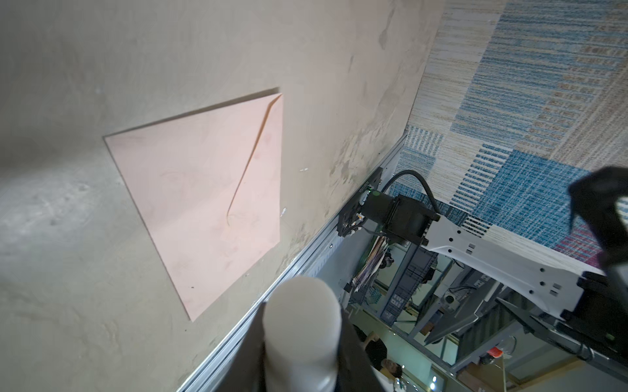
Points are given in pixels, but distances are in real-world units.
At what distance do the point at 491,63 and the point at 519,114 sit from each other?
0.127 meters

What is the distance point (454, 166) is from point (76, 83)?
2.535ft

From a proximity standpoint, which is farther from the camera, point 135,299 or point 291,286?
point 135,299

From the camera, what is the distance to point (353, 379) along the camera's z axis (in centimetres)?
6.2

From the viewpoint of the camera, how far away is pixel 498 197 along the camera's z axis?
60.8 cm

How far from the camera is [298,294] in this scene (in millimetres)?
71

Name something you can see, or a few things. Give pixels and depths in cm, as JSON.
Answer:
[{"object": "envelope", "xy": [210, 197], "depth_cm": 15.1}]

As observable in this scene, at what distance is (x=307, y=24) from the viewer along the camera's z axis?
0.528ft

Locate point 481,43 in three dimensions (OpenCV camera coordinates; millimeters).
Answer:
(405, -305, 493)

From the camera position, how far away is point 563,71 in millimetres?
437

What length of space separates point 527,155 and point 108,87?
0.762 m

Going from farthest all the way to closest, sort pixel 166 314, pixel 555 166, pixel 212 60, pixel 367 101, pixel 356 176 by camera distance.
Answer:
1. pixel 555 166
2. pixel 356 176
3. pixel 367 101
4. pixel 166 314
5. pixel 212 60

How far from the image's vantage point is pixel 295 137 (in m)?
0.205

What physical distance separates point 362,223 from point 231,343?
34.6 cm

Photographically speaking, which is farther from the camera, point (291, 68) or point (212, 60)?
point (291, 68)

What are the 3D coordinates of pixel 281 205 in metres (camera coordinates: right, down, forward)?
(-0.022, 0.016, 0.234)

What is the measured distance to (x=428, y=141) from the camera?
657mm

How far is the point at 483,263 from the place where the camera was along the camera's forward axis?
35.4 cm
